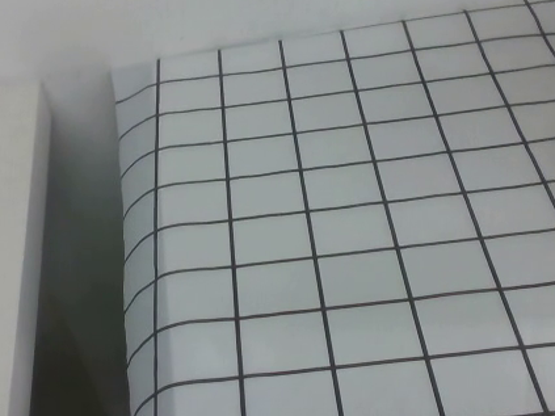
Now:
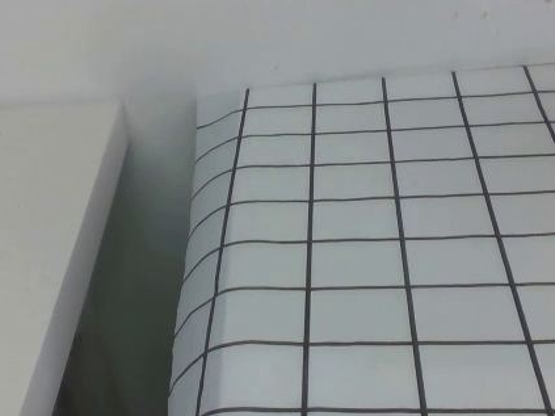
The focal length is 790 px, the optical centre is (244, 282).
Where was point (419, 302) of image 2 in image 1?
[324, 271]
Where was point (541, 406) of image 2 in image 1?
[420, 354]
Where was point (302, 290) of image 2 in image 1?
[228, 268]
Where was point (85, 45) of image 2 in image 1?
[0, 32]
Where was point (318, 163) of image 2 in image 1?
[230, 139]
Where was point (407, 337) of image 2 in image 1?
[317, 304]
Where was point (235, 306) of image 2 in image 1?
[174, 289]
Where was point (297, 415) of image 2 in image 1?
[236, 382]
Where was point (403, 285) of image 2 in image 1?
[311, 256]
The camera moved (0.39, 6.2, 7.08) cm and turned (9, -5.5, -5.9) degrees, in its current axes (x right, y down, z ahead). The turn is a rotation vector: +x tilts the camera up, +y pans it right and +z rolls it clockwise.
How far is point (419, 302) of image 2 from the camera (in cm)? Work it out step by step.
In image 1: (324, 271)
Lens distortion: small
Corrected for the turn = (324, 271) rotated by (-9, 5.5, 5.9) degrees = (397, 409)
Parallax in y = 409 - 302 = 107 px
Pixels from centre = 409 - 282 = 127 px
Depth = (focal length * move down - pixels from centre * move ahead) / parallax = (790 * 6.2 - 127 * 7.08) / 107 = (4898 - 899.16) / 107 = 3998.84 / 107 = 37.4 cm
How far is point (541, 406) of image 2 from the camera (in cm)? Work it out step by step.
In image 1: (420, 354)
Lens distortion: small
Corrected for the turn = (420, 354) rotated by (-9, 5.5, 5.9) degrees = (493, 509)
Parallax in y = 509 - 406 = 103 px
Pixels from centre = 509 - 282 = 227 px
Depth = (focal length * move down - pixels from centre * move ahead) / parallax = (790 * 6.2 - 227 * 7.08) / 103 = (4898 - 1607.16) / 103 = 3290.84 / 103 = 31.9 cm
